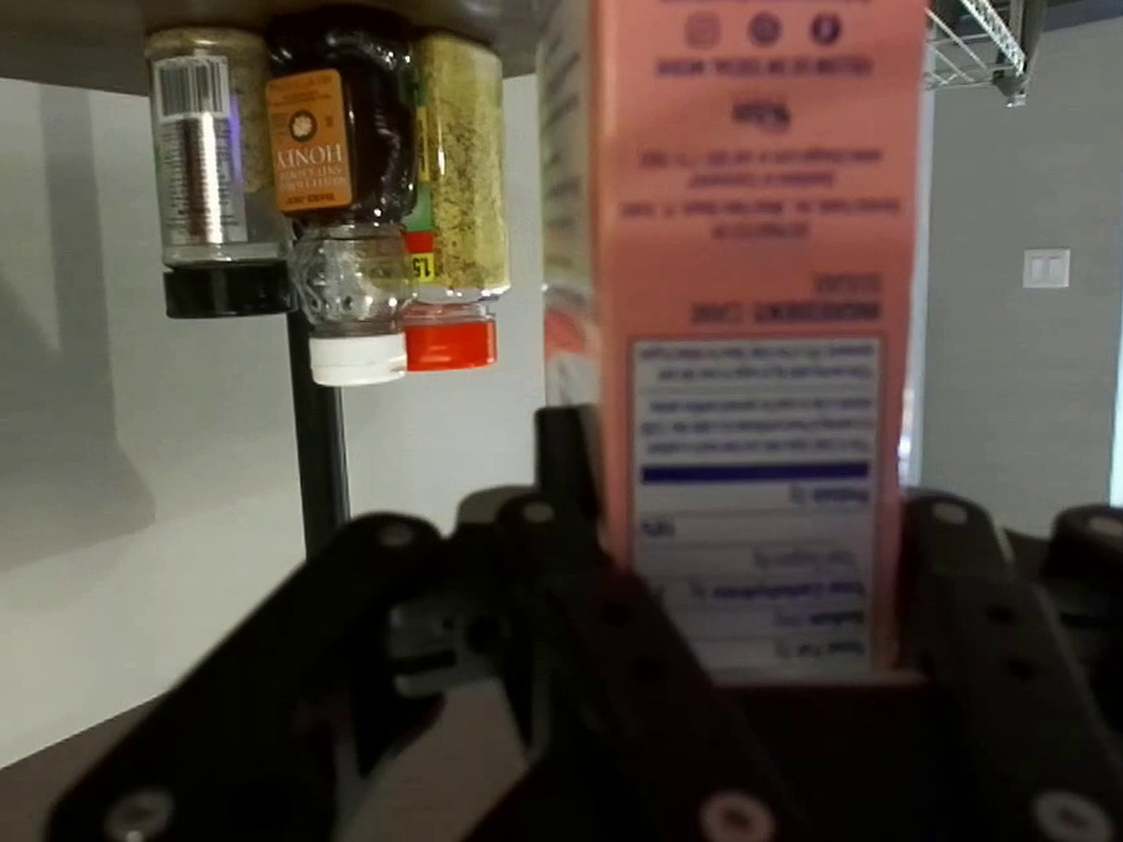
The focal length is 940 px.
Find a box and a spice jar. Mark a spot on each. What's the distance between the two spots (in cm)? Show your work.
Box: at (729, 25), depth ≈ 10.8 cm
Spice jar: at (456, 223), depth ≈ 41.3 cm
Gap in the image plane ≈ 5.6 cm
Depth gap = 41.3 - 10.8 = 30.5 cm
Distance = √(gap in the image plane² + depth gap²) = √(5.6² + 30.5²) = 31.0 cm
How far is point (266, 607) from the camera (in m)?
0.106
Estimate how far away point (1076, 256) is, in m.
2.739
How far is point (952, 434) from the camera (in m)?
2.916
